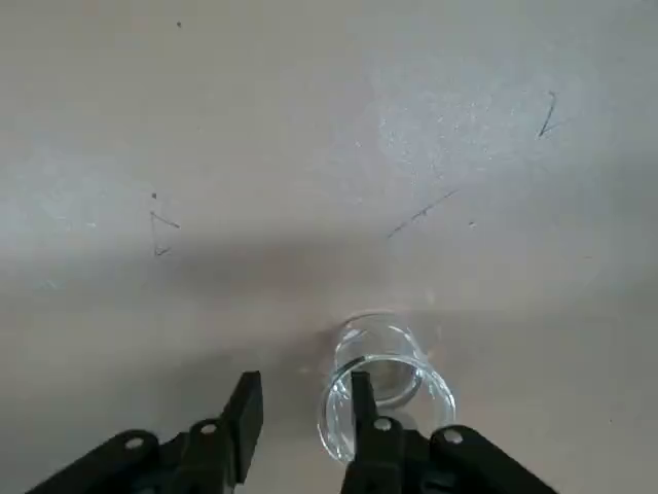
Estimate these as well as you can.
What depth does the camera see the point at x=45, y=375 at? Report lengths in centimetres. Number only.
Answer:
20.9
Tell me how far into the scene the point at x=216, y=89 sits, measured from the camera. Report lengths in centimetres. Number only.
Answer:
18.9
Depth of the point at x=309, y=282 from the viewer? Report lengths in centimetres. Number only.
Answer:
19.9
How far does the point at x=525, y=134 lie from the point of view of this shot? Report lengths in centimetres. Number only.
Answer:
18.6
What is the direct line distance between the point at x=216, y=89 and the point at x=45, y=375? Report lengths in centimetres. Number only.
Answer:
17.4
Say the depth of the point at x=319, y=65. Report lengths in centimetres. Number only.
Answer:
18.6
